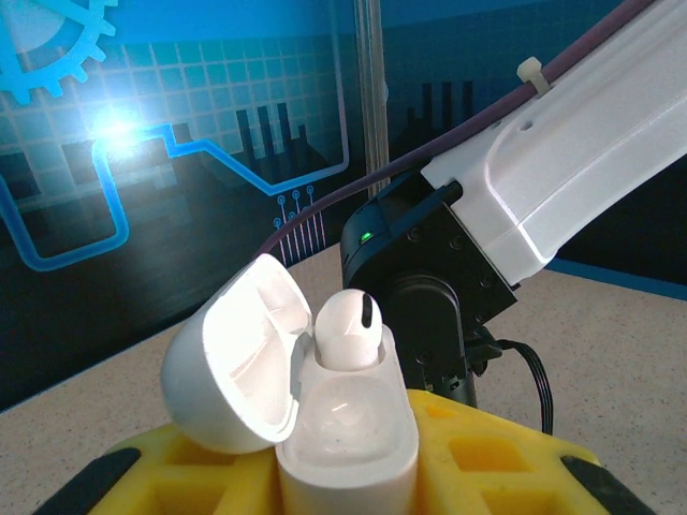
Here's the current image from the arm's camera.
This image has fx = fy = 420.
**Question:** How far back from the lens is point x=629, y=42?
**Answer:** 0.16 m

**Question:** depth from camera for point x=505, y=132
**Answer:** 0.17 m

**Question:** Estimate depth: point x=26, y=291.
**Answer:** 0.53 m

**Question:** In this picture, how far from the camera is point x=519, y=336?
**Answer:** 0.54 m

**Question:** Work out whether point x=667, y=298 or point x=40, y=101 is the more distant one.
**Answer:** Point x=667, y=298

